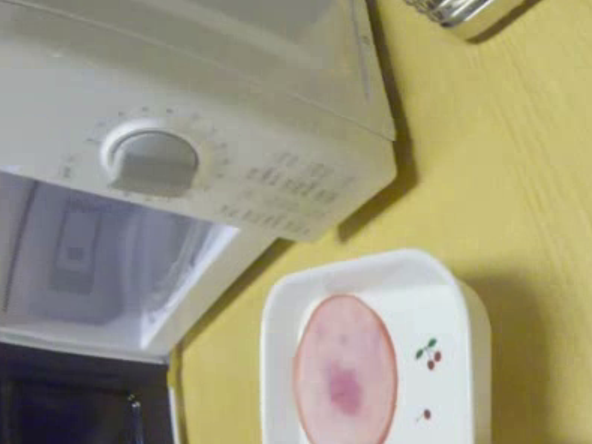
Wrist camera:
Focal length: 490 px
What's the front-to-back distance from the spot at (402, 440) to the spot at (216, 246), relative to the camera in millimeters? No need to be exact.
202 mm
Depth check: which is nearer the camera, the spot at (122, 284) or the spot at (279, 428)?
The spot at (279, 428)
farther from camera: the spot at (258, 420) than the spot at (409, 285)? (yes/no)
Yes
